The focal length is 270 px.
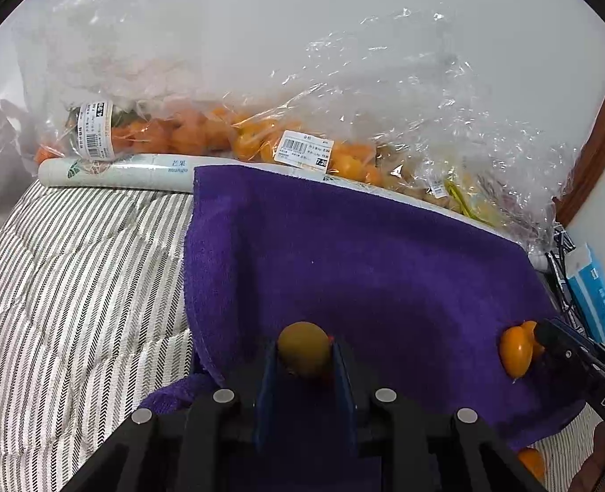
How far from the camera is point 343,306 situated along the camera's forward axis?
0.572 ft

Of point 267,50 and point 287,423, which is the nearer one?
point 287,423

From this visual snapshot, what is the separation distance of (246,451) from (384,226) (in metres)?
0.201

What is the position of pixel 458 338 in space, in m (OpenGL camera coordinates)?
(0.121, -0.069, -0.177)

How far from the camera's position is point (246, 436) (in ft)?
0.191

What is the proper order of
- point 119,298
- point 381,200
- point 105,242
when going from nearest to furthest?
point 119,298, point 105,242, point 381,200

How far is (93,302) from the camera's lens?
0.443ft

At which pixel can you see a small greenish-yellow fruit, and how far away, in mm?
(304, 354), 106 mm

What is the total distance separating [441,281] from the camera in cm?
21.6

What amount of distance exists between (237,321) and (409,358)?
0.371 feet

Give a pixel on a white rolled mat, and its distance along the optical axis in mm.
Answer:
(118, 173), 197 mm

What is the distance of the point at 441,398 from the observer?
140 mm

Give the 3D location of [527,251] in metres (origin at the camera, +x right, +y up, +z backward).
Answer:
(0.288, 0.002, -0.260)

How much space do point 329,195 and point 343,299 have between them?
0.082m

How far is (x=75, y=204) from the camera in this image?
18.5 cm

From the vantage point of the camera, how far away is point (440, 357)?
6.38 inches

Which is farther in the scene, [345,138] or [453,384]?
[345,138]

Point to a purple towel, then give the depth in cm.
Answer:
(374, 255), 21.3 cm

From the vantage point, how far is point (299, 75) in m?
0.249

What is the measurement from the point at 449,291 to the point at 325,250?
0.383 feet
